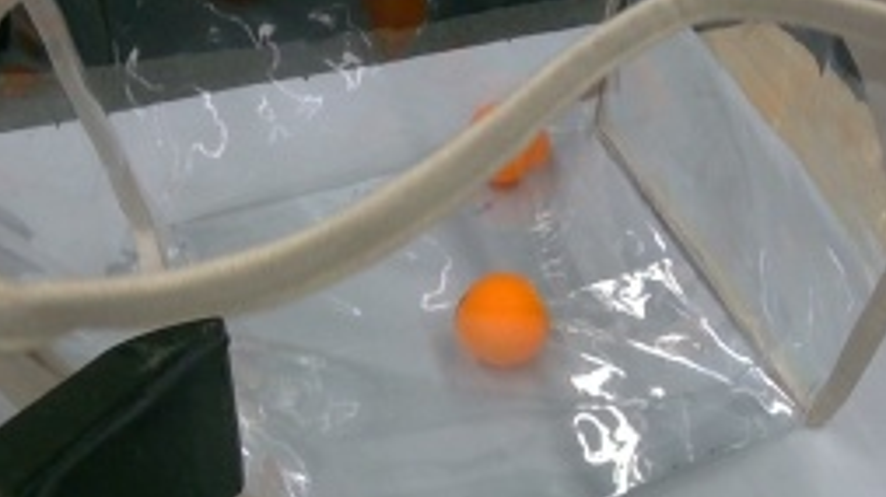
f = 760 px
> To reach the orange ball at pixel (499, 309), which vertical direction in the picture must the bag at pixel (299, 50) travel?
down
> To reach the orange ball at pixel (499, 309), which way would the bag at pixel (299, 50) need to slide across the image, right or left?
right
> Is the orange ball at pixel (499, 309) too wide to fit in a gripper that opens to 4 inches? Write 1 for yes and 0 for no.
0
